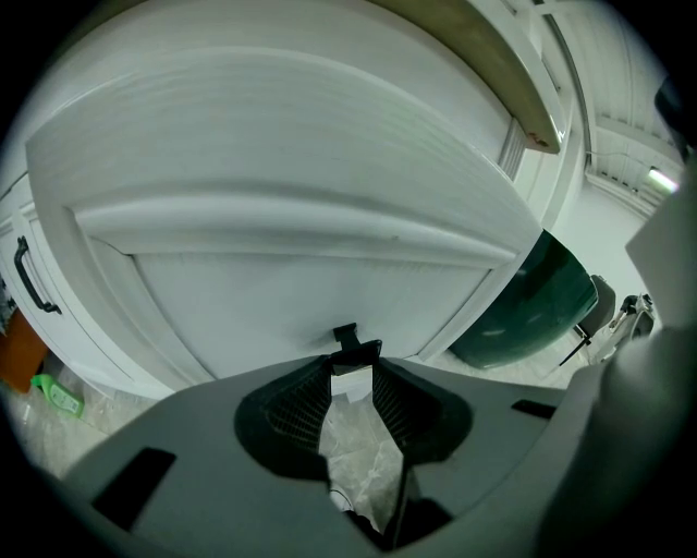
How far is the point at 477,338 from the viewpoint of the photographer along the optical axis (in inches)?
25.57

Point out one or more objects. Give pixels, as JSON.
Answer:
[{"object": "black handle", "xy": [27, 279]}, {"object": "dark green bin", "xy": [533, 311]}]

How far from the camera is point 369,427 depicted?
45.4 centimetres

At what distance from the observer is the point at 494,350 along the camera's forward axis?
23.91 inches

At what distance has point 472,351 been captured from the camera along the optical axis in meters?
0.694

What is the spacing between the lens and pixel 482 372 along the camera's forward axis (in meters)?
0.706

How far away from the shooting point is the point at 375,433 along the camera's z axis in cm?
44.2
